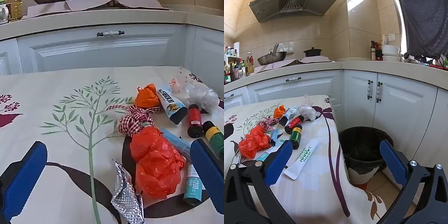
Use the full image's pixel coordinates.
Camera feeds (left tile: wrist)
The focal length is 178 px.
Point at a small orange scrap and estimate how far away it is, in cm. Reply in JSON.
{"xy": [146, 96], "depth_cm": 29.8}
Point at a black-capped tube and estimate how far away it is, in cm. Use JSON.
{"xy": [170, 105], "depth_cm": 26.9}
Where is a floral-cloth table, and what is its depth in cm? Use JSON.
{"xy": [6, 90], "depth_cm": 41.5}
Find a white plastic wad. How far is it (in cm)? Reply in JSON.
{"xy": [202, 97], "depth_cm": 27.3}
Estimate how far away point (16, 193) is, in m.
0.066
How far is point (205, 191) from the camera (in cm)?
15.6
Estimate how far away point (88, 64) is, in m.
0.750
